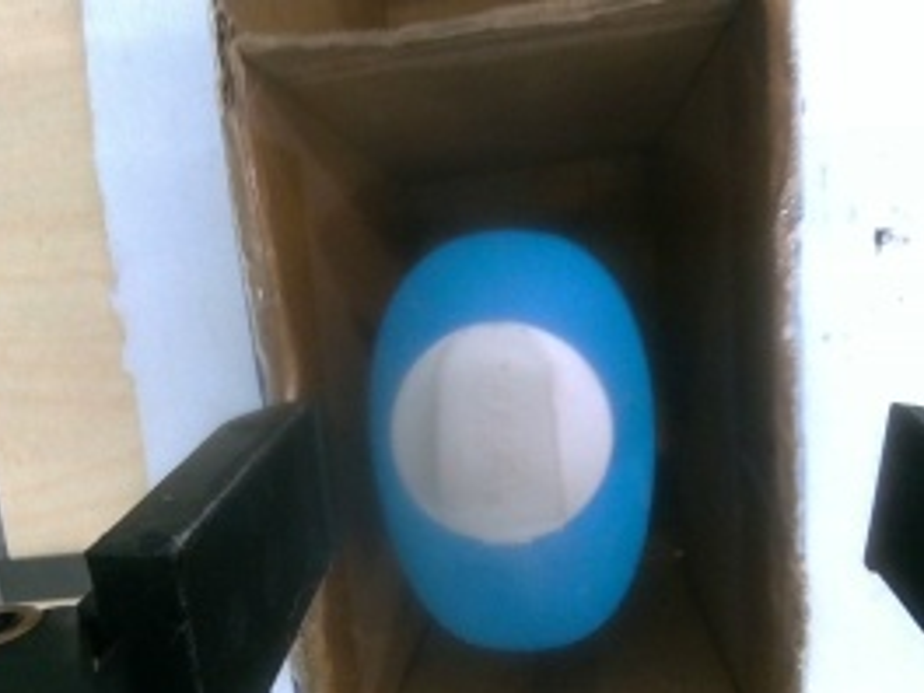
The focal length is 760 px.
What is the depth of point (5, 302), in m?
0.325
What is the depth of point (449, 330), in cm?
11.0
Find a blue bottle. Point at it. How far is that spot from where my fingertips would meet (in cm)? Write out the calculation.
Where the fingertips would meet: at (594, 464), depth ≈ 11.2 cm
Blue bottle: at (512, 463), depth ≈ 10.7 cm
Ahead = object depth - fingertip depth = 10.7 - 11.2 = -0.5 cm
Right of the fingertips ≈ -1.2 cm
Down from the fingertips ≈ 0.0 cm
Total distance = √(ahead² + right² + down²) = √((-0.5)² + (-1.2)² + 0.0²) = 1.3 cm
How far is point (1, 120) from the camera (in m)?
0.314
